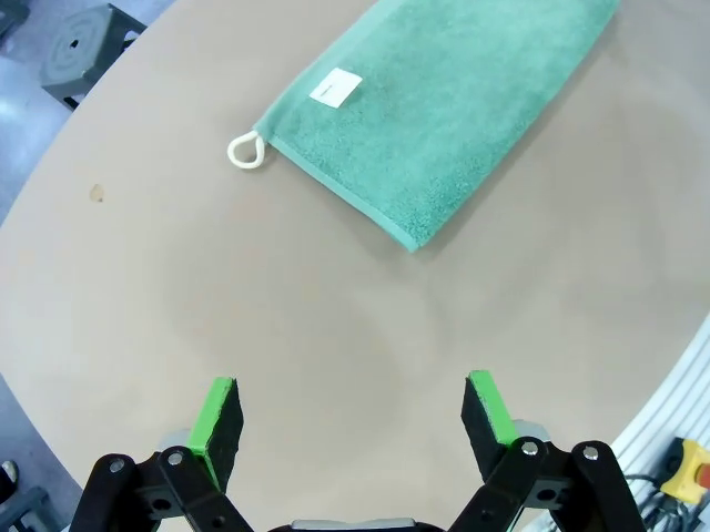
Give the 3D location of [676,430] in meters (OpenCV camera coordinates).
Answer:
(0.456, 0.224, 0.407)

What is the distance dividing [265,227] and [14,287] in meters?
0.30

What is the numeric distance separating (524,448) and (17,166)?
195.9 cm

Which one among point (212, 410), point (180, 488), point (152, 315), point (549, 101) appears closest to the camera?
point (180, 488)

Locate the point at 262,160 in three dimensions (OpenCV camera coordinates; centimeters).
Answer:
(-7.3, -8.9, 30.6)

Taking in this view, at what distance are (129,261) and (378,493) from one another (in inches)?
11.41

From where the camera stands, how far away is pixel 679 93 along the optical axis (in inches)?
11.11

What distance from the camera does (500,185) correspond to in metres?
0.29

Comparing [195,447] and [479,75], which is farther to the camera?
[479,75]

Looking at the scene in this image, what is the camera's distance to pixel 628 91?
287mm

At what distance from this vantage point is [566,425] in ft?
0.95

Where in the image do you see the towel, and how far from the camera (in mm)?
(444,105), 295 mm

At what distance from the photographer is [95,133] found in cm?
31.8

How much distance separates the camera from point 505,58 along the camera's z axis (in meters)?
0.29

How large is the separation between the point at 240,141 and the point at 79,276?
0.20 m

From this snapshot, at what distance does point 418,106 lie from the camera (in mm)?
297

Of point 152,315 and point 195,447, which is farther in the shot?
point 152,315

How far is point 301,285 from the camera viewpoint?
0.996ft
